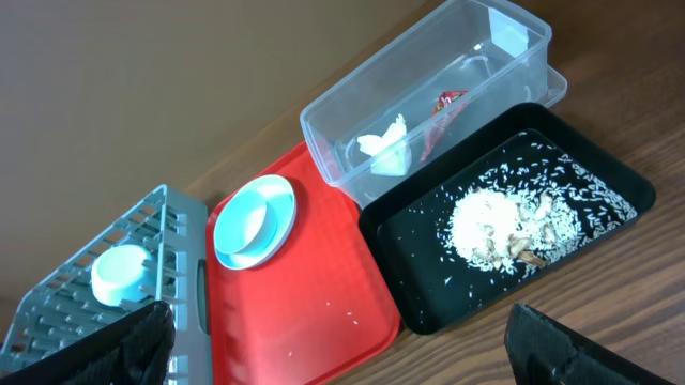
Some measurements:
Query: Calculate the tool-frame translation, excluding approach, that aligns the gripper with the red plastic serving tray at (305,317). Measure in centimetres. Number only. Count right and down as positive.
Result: [-4.9, 28.6]
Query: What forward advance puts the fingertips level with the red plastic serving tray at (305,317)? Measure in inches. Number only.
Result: 11.5
